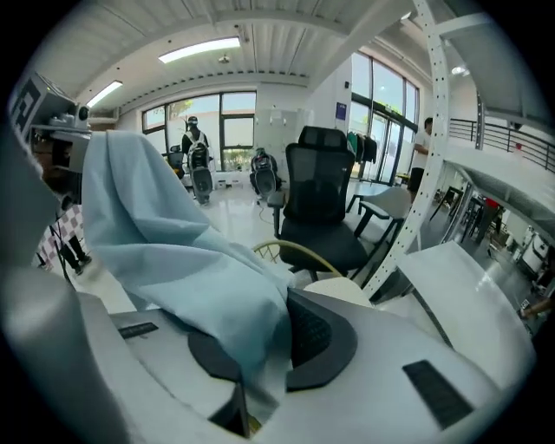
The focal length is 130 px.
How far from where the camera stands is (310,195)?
946 mm

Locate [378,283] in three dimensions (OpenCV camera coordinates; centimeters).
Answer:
(40.8, 25.0, 42.3)

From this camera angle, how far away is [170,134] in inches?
103.93

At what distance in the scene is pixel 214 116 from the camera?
103.67 inches

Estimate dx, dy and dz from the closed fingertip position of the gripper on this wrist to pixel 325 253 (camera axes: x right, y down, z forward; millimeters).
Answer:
(262, 119, 552)

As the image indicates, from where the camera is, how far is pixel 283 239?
0.79 m

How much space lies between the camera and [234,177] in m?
3.22

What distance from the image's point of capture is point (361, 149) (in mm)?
2905

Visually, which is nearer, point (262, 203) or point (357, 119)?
point (262, 203)

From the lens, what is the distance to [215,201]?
254.1 cm

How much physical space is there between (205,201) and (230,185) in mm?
1104

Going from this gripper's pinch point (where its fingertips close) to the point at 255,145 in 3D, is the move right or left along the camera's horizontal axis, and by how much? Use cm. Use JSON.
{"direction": "left", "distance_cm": 46.4}

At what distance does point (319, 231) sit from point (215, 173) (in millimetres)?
3236

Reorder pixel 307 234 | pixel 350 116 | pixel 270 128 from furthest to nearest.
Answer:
pixel 350 116, pixel 270 128, pixel 307 234

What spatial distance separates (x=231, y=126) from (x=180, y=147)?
1393mm

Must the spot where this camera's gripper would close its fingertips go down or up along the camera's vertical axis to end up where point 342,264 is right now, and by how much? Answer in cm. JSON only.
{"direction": "down", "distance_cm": 16.4}

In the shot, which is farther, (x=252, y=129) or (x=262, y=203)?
(x=252, y=129)

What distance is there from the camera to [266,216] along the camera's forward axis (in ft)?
7.00

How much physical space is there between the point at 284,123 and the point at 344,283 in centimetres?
298.9

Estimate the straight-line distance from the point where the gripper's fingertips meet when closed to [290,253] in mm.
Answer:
573

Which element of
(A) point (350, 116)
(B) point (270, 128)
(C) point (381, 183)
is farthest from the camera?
(C) point (381, 183)

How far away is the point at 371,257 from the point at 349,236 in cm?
35.8

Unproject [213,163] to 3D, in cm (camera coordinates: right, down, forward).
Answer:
(-139.9, -127.2, 258.1)

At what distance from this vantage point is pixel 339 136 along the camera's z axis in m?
0.81

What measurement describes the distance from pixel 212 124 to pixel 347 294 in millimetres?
4100

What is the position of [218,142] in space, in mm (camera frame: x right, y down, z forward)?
(-1530, -2060, 2967)

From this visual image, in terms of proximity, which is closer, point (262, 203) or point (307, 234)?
point (307, 234)
